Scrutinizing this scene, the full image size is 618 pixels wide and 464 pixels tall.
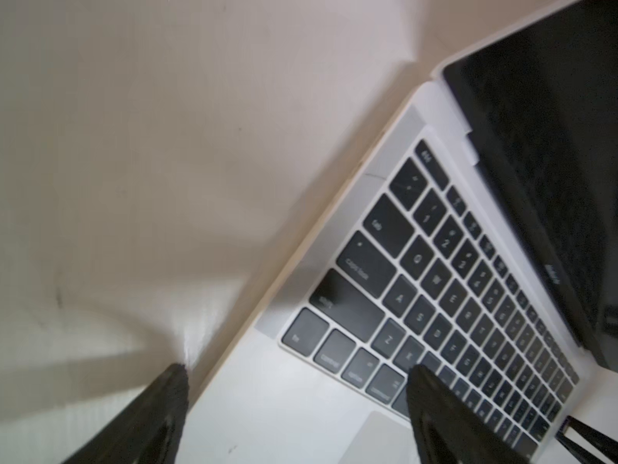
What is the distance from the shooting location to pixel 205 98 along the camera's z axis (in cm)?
8.2

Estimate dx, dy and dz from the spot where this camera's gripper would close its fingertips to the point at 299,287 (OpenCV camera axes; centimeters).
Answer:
(0.0, -2.9, 0.9)

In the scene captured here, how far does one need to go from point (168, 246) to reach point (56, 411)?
61 mm

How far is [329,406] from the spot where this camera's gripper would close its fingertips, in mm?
42

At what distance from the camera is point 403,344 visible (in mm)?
136

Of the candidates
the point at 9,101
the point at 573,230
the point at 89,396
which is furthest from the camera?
the point at 573,230

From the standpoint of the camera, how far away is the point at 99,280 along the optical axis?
7.9cm

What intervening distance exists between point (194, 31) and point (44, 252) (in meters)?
0.076

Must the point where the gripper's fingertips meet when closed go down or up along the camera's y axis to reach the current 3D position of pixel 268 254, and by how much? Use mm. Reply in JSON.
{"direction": "up", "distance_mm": 42}

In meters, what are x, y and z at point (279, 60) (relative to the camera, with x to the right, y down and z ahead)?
(-0.010, -0.055, 0.089)

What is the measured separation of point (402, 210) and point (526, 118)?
0.085m

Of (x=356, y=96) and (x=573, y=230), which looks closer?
(x=356, y=96)

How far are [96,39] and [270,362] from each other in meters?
0.114

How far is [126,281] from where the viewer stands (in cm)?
8.3

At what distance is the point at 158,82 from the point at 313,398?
13.0 cm

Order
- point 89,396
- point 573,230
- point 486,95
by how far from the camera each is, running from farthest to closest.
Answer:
1. point 573,230
2. point 486,95
3. point 89,396

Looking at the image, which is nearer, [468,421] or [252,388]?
[468,421]

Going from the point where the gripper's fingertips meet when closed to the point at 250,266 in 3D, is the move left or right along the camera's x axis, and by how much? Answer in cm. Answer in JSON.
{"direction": "left", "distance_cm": 1.9}

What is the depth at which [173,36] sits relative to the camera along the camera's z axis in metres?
0.076

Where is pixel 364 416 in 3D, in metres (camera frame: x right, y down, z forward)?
(0.029, 0.089, 0.136)

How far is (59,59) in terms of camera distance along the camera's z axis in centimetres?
6.6

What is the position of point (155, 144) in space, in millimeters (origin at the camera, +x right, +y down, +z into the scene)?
(-48, -25, 79)

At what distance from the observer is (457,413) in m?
0.071

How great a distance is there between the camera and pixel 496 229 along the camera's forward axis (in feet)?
0.487

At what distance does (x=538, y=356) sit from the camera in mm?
201

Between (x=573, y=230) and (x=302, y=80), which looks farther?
(x=573, y=230)

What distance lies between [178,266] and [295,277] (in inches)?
1.69
